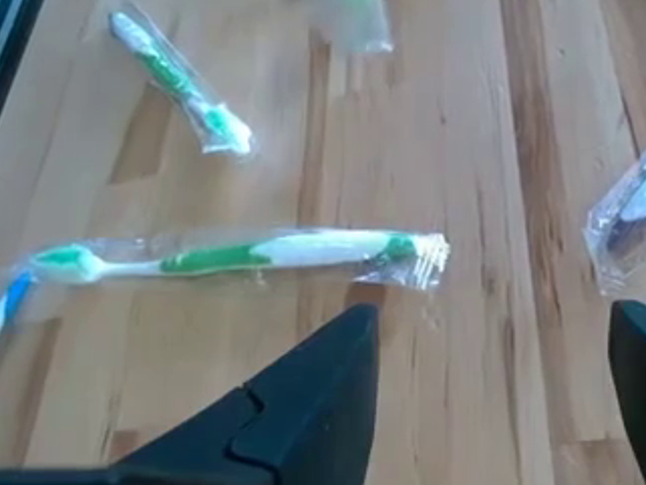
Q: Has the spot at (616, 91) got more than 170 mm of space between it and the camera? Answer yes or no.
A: yes
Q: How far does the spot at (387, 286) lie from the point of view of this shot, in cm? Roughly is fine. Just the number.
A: 25
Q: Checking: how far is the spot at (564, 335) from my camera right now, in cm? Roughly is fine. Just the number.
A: 21
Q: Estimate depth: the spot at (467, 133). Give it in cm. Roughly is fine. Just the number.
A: 26
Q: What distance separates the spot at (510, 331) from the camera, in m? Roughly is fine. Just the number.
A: 0.22
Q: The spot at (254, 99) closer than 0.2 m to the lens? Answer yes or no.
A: no
